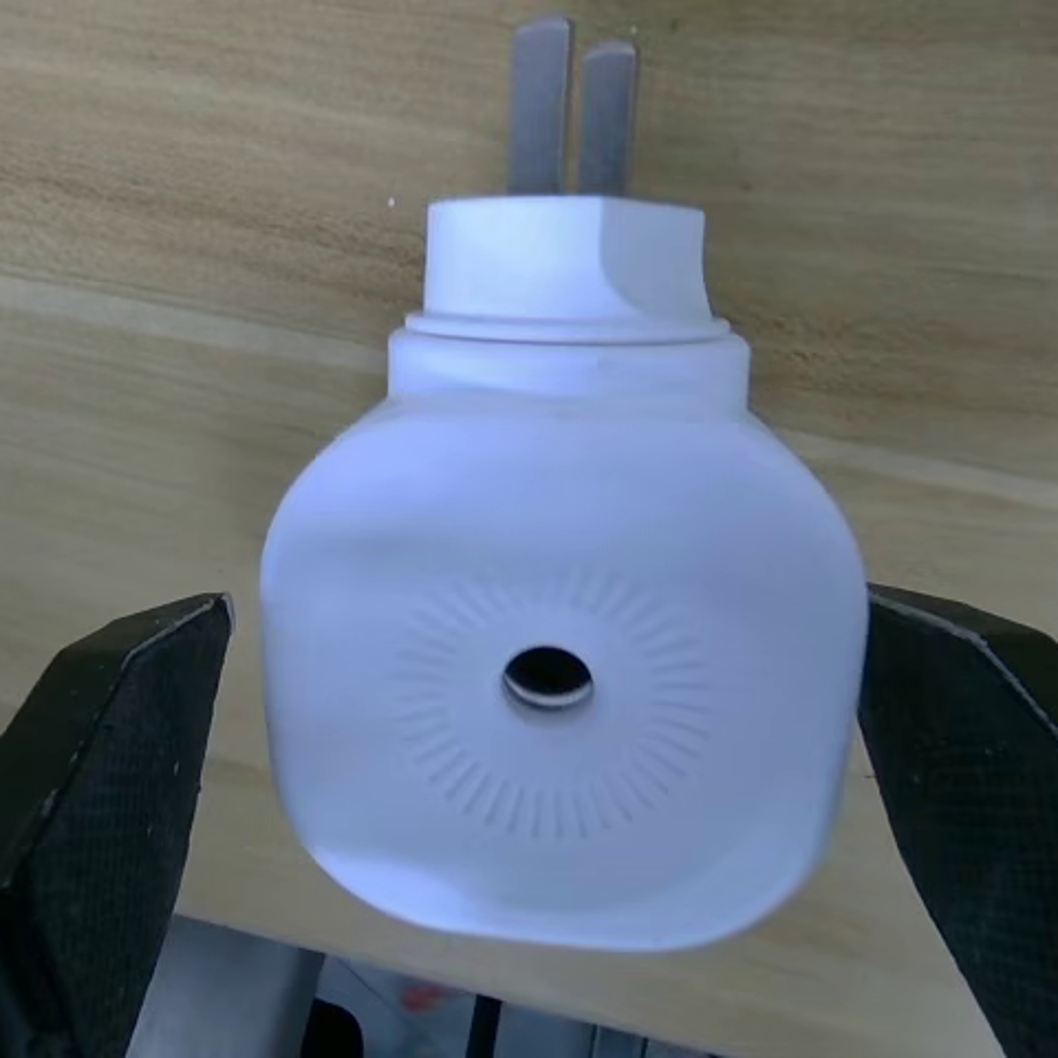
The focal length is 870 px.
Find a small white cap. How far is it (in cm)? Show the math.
Pixel: (596, 270)
Edge pixels: (426, 270), (702, 270)
Size in the image = 702 − 426 = 276 px
Physical size ≈ 2.6 cm
Depth = focal length × physical size ÷ size in the image = 870 × 2.6 ÷ 276 = 8.2 cm
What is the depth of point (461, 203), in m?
0.079
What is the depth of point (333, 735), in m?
0.083
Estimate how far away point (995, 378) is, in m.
0.110
